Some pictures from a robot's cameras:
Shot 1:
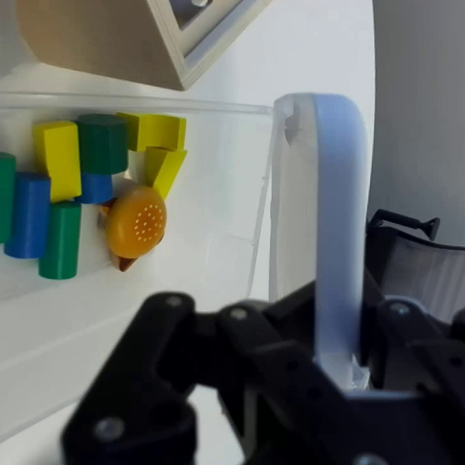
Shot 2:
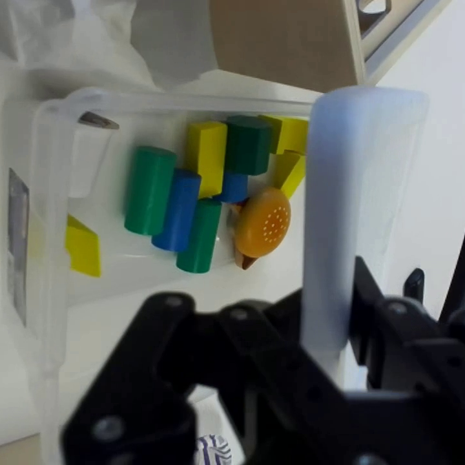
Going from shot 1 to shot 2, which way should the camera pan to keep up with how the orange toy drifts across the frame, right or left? Right
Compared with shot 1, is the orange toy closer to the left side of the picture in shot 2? No
